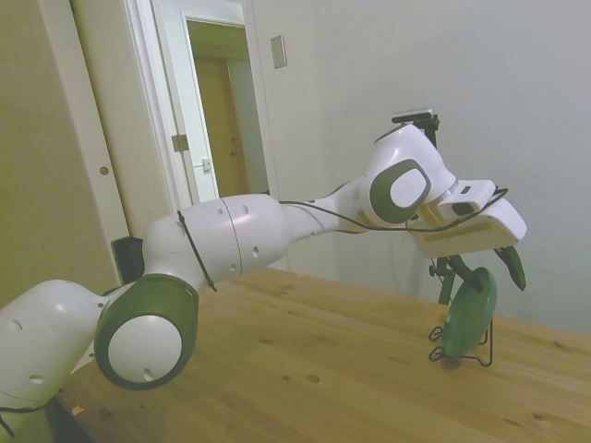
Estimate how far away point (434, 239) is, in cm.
66.7
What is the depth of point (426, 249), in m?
0.698
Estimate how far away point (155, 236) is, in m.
0.432
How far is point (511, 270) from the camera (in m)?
0.600
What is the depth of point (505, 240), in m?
0.562
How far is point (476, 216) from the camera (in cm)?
56.1
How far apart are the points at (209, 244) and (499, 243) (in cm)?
44.7
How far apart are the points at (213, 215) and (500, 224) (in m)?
0.421
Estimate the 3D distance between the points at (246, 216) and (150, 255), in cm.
12.3
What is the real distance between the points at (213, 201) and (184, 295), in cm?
12.8
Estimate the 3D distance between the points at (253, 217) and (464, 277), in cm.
44.9
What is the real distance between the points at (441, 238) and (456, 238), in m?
0.029
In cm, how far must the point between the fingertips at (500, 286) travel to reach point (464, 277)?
6.2
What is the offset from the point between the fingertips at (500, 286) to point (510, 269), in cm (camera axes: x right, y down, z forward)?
-1.3, -3.7, -5.0
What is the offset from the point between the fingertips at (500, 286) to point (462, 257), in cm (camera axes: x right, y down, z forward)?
-5.6, -4.8, 2.9
